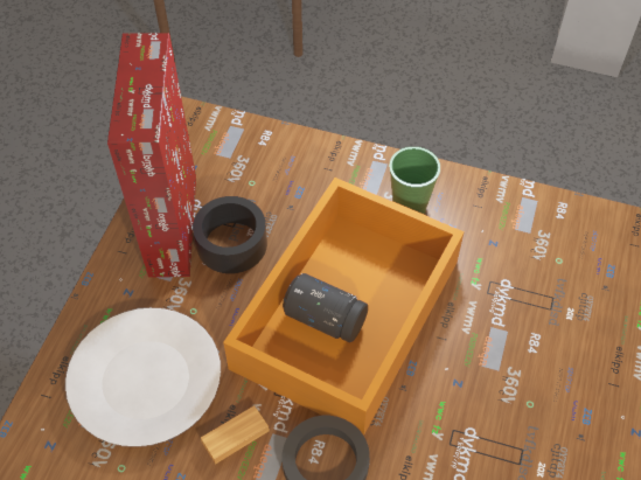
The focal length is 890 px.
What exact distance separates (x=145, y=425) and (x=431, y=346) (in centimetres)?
38.8

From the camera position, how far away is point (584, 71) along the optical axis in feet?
8.780

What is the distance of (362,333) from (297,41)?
5.315ft

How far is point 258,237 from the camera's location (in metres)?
1.246

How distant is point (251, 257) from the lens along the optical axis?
1.254 metres

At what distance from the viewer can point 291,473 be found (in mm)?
1076

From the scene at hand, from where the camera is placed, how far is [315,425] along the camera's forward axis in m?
1.111

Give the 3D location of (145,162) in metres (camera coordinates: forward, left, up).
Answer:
(1.060, 0.205, 0.090)

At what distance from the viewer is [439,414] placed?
114.5 cm

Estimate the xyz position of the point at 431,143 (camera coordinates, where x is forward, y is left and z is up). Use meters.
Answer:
(2.516, -0.313, 0.273)

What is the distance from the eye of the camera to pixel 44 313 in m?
2.206

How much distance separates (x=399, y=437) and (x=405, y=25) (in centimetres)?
190.7

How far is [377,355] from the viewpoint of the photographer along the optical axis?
1.190 meters

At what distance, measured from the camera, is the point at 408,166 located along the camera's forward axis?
4.270ft

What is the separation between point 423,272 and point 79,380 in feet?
1.597

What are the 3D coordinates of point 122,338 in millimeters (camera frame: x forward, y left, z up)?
(1200, 265, -131)

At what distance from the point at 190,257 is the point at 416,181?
34.7cm
